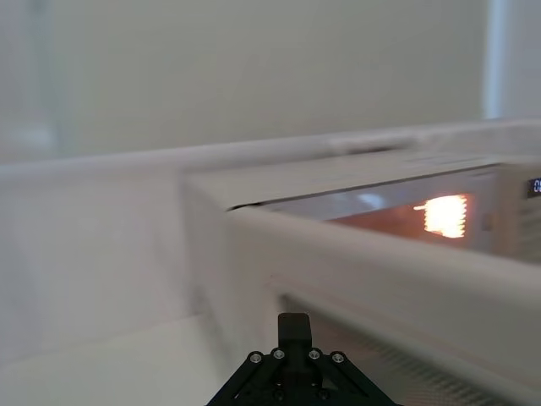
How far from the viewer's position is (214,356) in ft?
1.566

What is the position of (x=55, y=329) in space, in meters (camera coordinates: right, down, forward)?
(-0.332, 0.193, 0.505)

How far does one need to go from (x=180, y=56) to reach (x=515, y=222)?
58.5 cm

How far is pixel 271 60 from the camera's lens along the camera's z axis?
689mm

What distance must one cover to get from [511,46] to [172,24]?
2.962 ft

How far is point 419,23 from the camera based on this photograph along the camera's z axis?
830 millimetres

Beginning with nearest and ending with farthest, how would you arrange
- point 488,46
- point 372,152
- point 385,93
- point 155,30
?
1. point 155,30
2. point 372,152
3. point 385,93
4. point 488,46

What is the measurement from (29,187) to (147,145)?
20.5 cm

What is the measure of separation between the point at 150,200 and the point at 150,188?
1.9cm

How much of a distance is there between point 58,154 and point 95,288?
238 mm

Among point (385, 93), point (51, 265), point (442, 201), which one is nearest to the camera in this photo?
point (442, 201)

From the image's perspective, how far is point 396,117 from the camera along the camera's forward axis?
0.851m

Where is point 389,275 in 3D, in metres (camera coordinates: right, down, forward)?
(0.056, 0.035, 0.161)

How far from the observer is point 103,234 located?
1.664 ft

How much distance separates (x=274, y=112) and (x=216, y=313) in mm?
443

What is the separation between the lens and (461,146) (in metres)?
0.739

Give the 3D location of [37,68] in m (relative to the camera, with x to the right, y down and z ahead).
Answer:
(-0.371, -0.211, 0.522)

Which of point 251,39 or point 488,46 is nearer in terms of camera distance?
point 251,39

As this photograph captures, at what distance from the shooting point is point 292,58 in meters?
0.710

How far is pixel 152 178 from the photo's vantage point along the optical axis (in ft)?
1.698

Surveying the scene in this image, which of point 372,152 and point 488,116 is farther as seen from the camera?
point 488,116

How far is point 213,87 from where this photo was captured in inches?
25.41

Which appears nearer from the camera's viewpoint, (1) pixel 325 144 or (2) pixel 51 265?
(2) pixel 51 265
